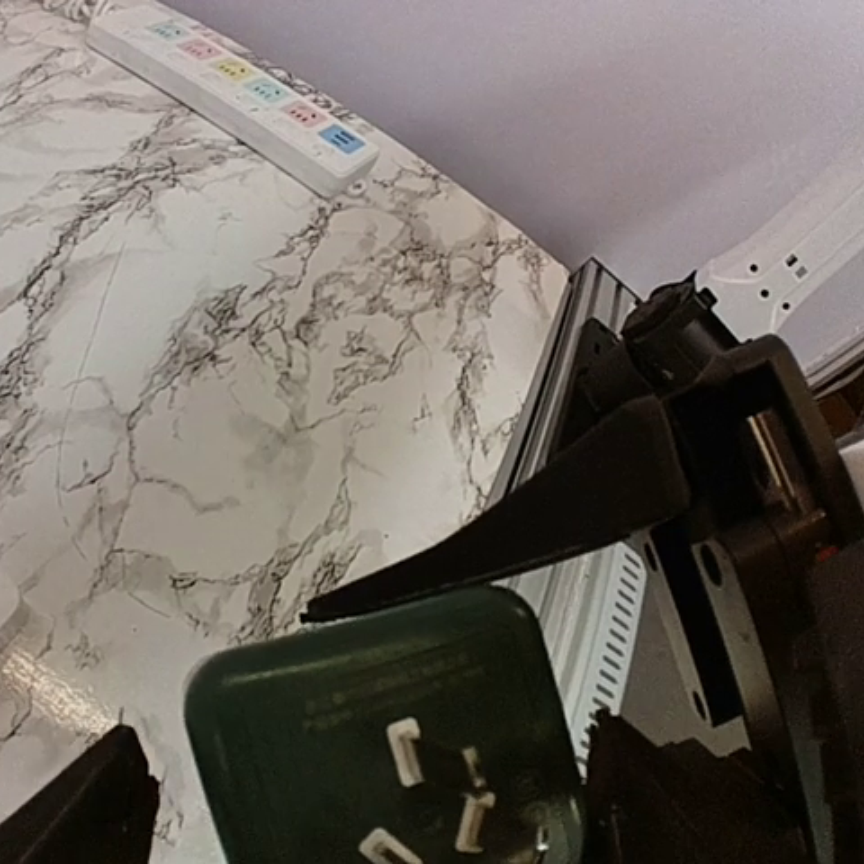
Where would the green socket cube at <290, 715> land, top or bottom, once the image is given a quarter-turn clockwise?
=> Top.
In a list sorted by increasing x-coordinate, would an object exactly at the image centre come after or before the green socket cube at <290, 715>?
=> After.
